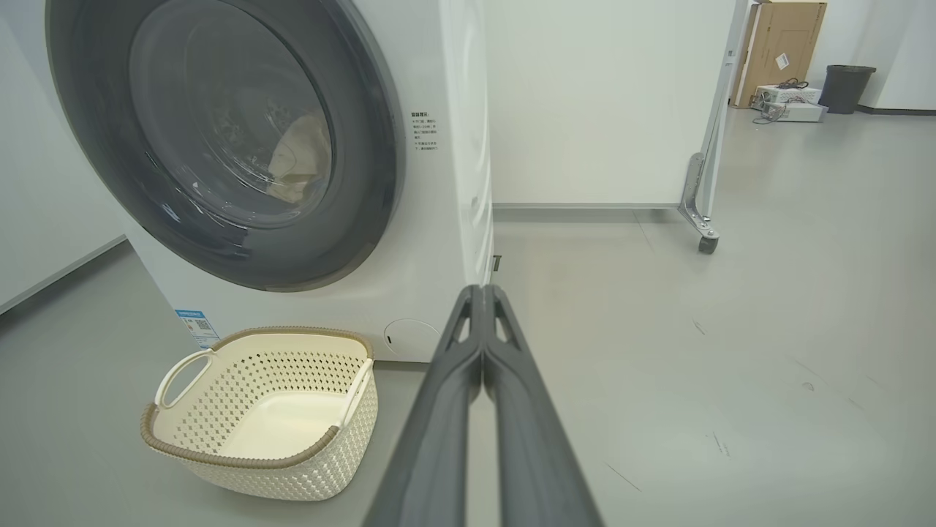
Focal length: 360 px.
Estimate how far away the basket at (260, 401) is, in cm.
52.4
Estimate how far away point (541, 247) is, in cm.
102.9
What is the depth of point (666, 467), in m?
0.48
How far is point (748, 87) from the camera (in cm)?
239.5
